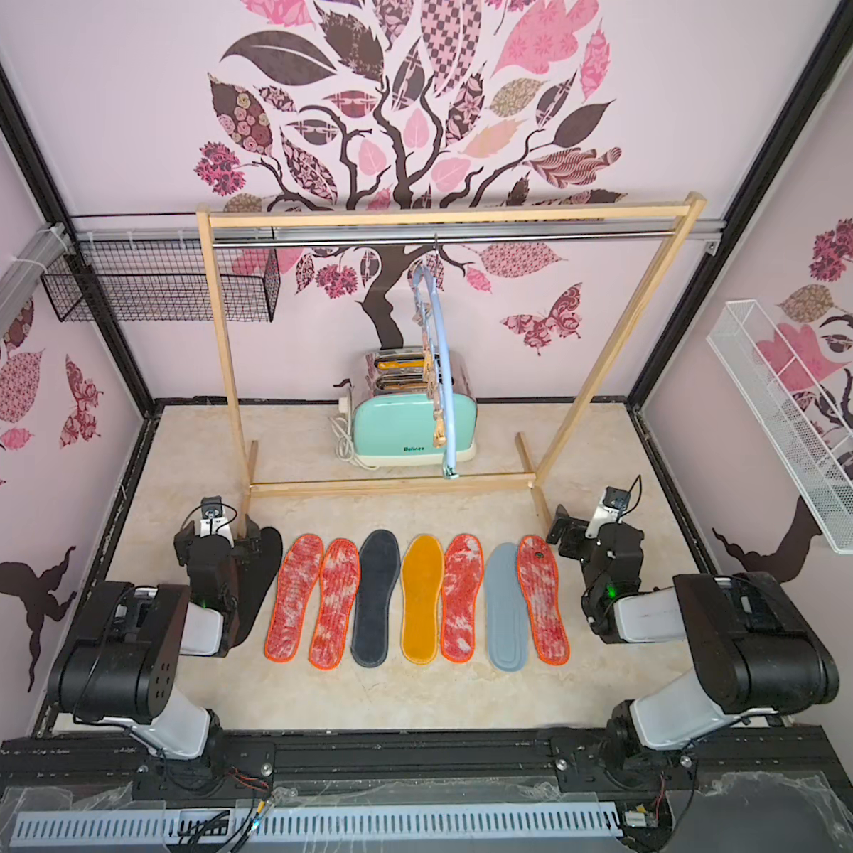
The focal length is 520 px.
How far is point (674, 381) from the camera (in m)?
1.160
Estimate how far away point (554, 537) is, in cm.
89.3
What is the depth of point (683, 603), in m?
0.525
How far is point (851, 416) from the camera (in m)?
0.728
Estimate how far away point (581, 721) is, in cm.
79.6
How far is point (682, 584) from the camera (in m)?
0.525
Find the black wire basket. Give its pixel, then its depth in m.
(143, 291), 1.076 m
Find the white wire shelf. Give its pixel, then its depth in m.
(846, 492), 0.682 m
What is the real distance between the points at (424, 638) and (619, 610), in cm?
32.5
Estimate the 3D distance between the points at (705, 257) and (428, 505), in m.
0.715
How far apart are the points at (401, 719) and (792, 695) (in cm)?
51.6
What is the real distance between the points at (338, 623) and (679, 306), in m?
0.932
